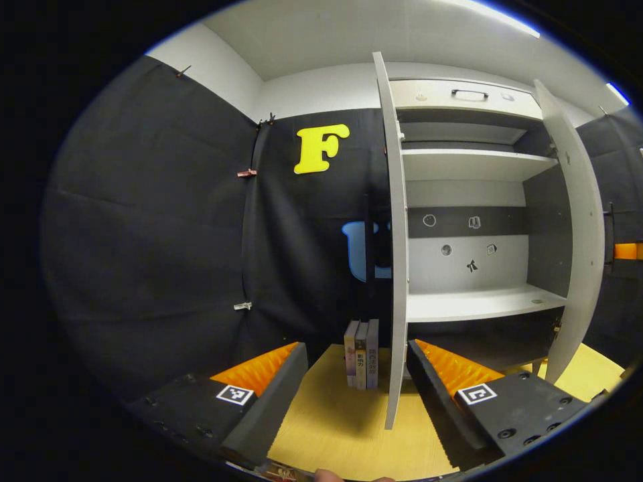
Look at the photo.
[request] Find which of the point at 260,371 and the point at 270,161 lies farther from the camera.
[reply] That would be the point at 270,161.
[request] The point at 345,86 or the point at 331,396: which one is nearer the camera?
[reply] Going with the point at 331,396.
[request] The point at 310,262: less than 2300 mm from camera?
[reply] Yes.
